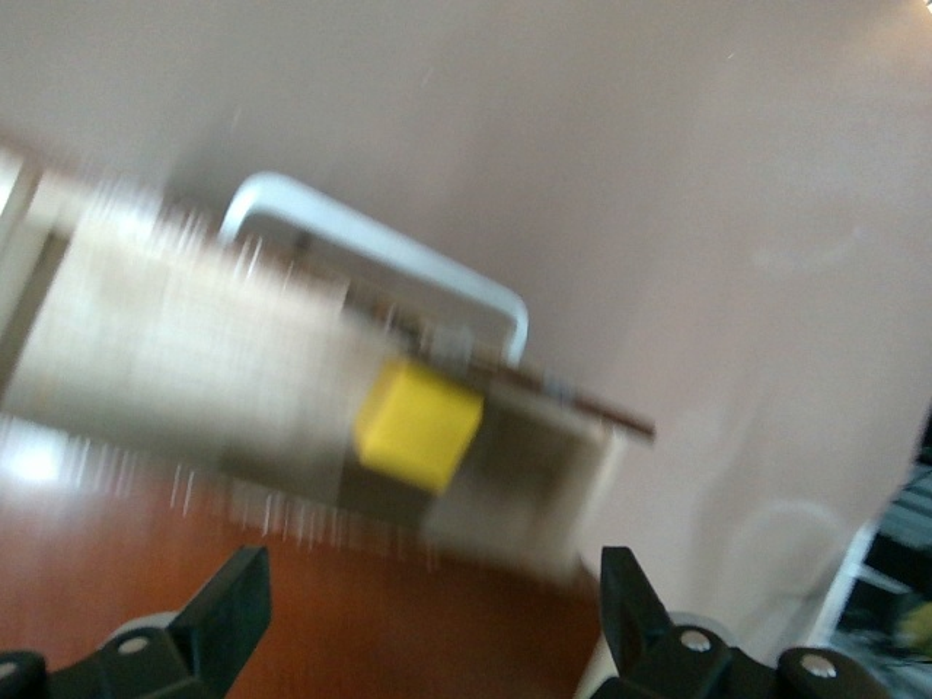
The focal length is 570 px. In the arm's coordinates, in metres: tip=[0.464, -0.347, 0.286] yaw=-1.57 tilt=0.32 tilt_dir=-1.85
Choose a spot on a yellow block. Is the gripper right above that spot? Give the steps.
Yellow block: at (420, 425)
Where the gripper would land: (370, 435)
Offset right in the picture ≈ 0.026 m
Offset up in the picture ≈ 0.003 m
Picture right, in the arm's axes = (cos(yaw), sin(yaw)) = (cos(-1.57), sin(-1.57)) = (0.001, -1.000)
Picture up, in the arm's axes = (-sin(yaw), cos(yaw)) = (1.000, 0.001)
Move = offset right * picture right + offset up * picture up = 0.026 * (0.001, -1.000) + 0.003 * (1.000, 0.001) = (0.003, -0.026) m
Goal = tip + move = (0.464, -0.347) + (0.003, -0.026) = (0.467, -0.373) m
Length of the move = sqrt(0.003^2 + (-0.026)^2) = 0.026 m
Lined up (within 0.02 m)? 0.026 >= 0.02, so no
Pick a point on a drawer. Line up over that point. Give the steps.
Drawer: at (162, 351)
Where the gripper would land: (370, 435)
Offset right in the picture ≈ -0.095 m
Offset up in the picture ≈ 0.048 m
Picture right, in the arm's axes = (cos(yaw), sin(yaw)) = (cos(-1.57), sin(-1.57)) = (0.001, -1.000)
Picture up, in the arm's axes = (-sin(yaw), cos(yaw)) = (1.000, 0.001)
Move = offset right * picture right + offset up * picture up = -0.095 * (0.001, -1.000) + 0.048 * (1.000, 0.001) = (0.048, 0.095) m
Goal = tip + move = (0.464, -0.347) + (0.048, 0.095) = (0.512, -0.252) m
Length of the move = sqrt(0.048^2 + 0.095^2) = 0.106 m
Lined up before moving (within 0.02 m)? 0.106 >= 0.02, so no
